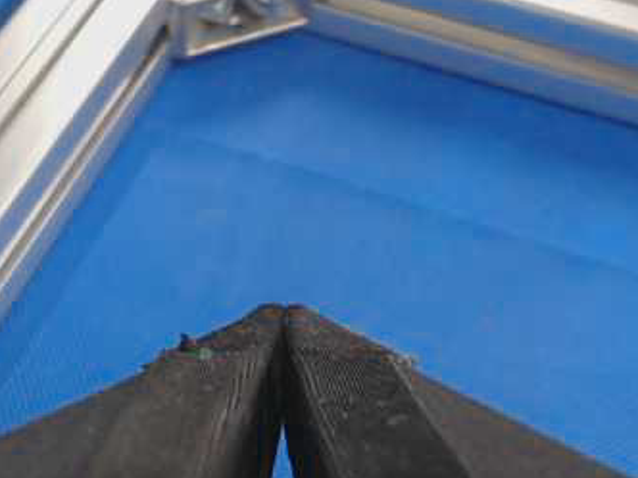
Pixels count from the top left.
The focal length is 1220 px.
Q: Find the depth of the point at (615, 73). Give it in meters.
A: 0.313
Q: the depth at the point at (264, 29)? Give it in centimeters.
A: 32.8
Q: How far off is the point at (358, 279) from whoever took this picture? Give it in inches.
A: 11.1
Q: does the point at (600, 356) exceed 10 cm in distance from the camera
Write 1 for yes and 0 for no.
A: 1
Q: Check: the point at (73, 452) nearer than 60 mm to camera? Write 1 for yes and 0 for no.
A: 0
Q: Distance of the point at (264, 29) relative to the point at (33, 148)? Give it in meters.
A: 0.084
